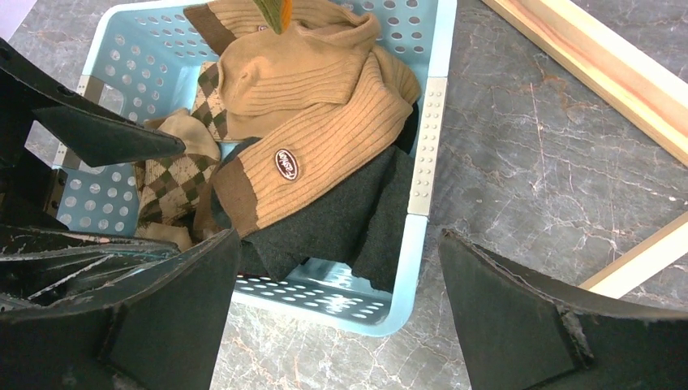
How far from the camera would you say point (445, 88) is, in inches? -> 7.6 in
Where in the image do you see a wooden bar, and how far from the camera (in inches)? -> (584, 57), 9.2 in
If you measured from the camera, how much farther would point (321, 105) be than point (21, 277), in inches? -> 2.8 in
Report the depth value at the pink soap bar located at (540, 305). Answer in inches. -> I can't tell, because I don't see any pink soap bar.
